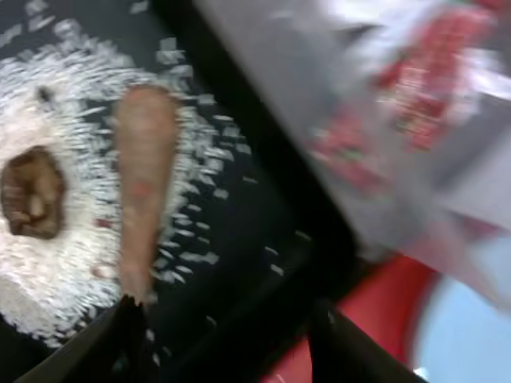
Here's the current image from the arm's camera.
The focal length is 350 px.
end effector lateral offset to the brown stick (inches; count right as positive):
-1.5
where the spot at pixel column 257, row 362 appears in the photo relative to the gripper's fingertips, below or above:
below
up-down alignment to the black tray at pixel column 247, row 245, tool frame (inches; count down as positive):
2.1
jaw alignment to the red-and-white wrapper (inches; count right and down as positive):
[4.5, -1.5]
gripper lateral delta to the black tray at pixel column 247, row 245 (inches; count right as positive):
0.6
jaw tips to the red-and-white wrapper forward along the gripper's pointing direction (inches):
5.5
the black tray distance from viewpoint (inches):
8.6
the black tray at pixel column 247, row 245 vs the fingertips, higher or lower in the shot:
higher
